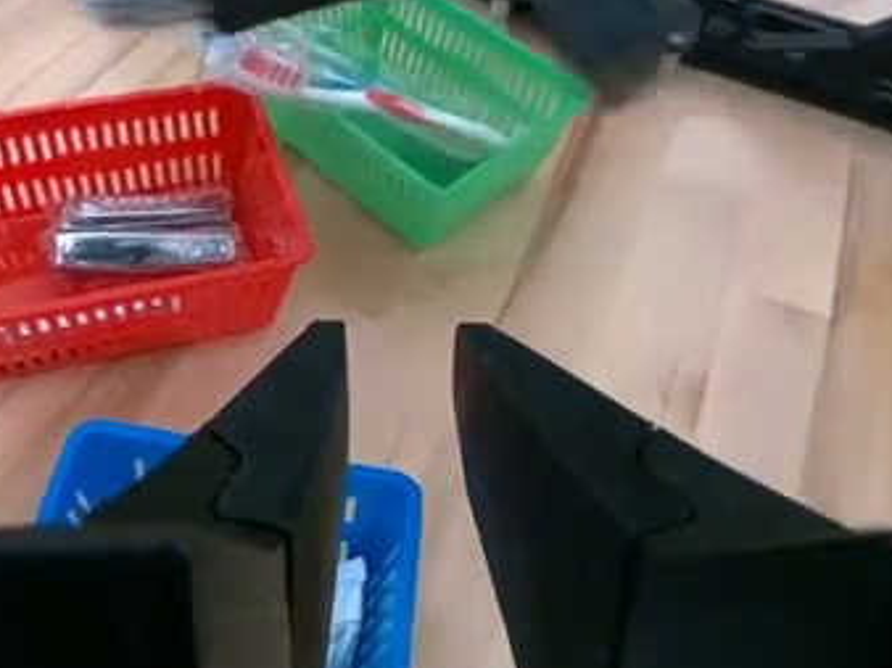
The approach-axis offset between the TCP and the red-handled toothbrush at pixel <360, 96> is 28.4 cm.
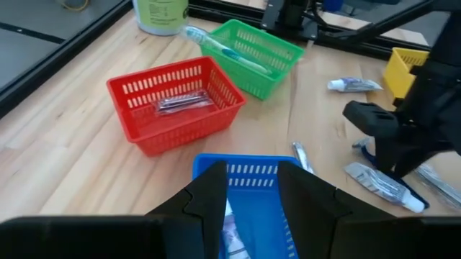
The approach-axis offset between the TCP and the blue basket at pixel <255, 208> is 12.8 cm.
